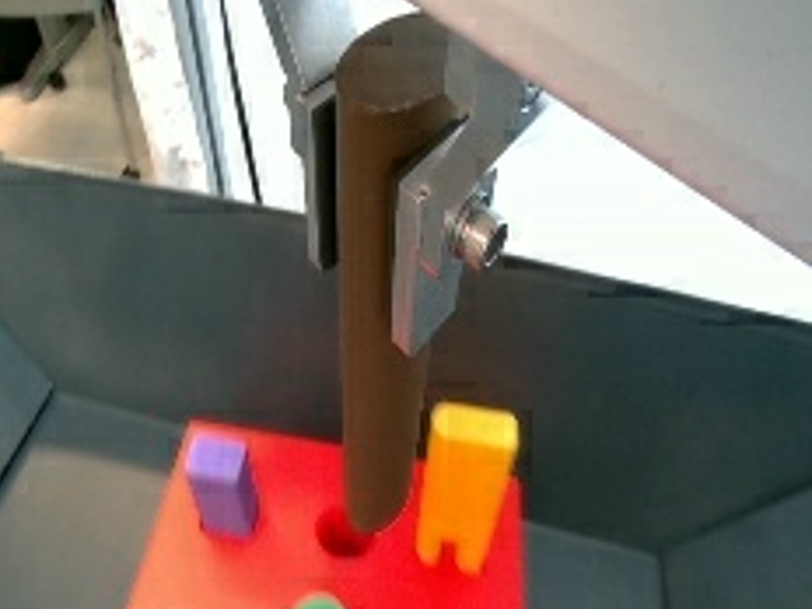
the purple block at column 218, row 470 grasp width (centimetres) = 3.3
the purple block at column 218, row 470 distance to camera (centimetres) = 30.8
